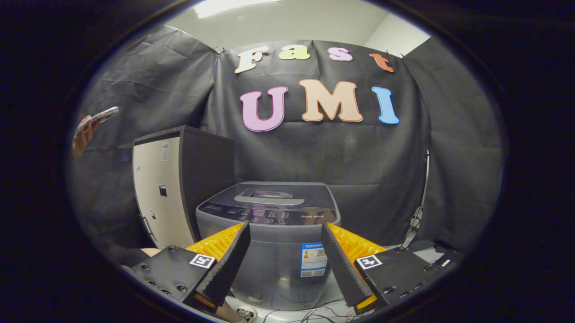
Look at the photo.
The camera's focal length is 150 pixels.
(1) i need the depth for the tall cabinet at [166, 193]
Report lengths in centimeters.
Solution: approximately 26.4 centimeters
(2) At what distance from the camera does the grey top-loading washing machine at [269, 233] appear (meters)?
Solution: approximately 0.230 meters
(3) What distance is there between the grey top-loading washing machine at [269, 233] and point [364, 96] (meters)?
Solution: approximately 0.876 meters
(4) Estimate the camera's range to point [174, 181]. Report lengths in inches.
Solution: approximately 10.4 inches
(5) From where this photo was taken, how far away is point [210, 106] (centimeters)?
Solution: approximately 78.9 centimeters
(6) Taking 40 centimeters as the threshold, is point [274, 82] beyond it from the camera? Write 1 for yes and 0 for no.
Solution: 1
